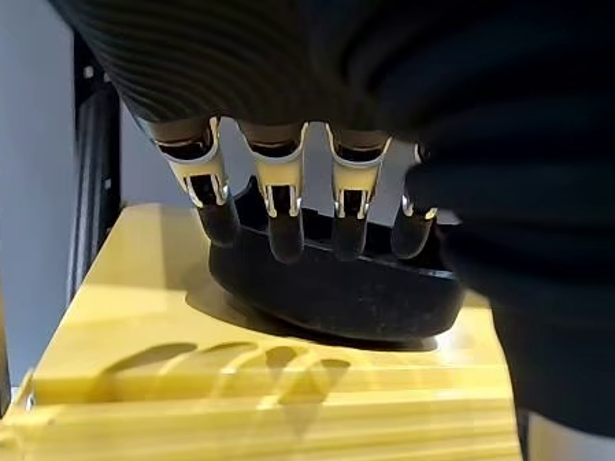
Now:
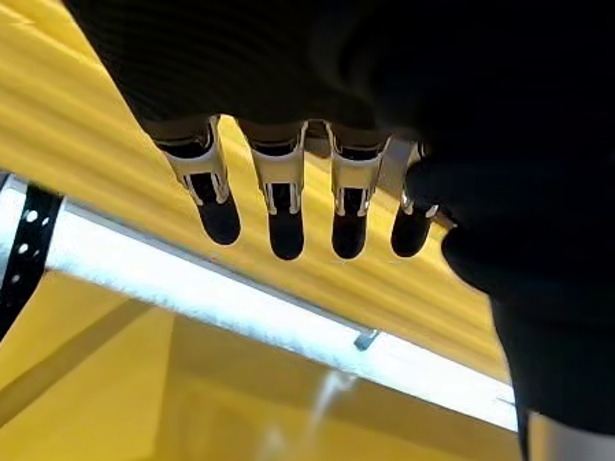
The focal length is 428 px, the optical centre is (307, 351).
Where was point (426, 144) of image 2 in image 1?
on the gripper
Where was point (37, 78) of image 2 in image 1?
[197, 437]
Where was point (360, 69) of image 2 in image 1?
on the gripper
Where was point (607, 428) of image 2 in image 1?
on the gripper
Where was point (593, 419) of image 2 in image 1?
on the gripper
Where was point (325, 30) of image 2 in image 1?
on the gripper
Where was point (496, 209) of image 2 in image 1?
on the gripper
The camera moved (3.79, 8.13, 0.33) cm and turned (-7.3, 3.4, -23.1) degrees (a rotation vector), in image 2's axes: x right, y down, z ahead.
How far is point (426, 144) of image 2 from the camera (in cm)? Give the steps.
Match in image 1: it moves with the camera, so can't triangulate
Depth by eye ≈ 6.2 cm
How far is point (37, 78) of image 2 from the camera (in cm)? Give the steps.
Match in image 1: (197, 437)
Lens distortion: small
Without the rotation = (197, 437) rotated by (7.3, -3.4, 23.1) degrees = (157, 329)
Disparity in y = 329 - 78 = 251 px
Pixels from centre = 329 - 351 = -22 px
Depth = (focal length × move down - pixels from centre × move ahead) / disparity = (428 × 8.13 - (-22) × 0.33) / 251 = (3479.64 - (-7.26)) / 251 = 3486.9 / 251 = 13.9 cm
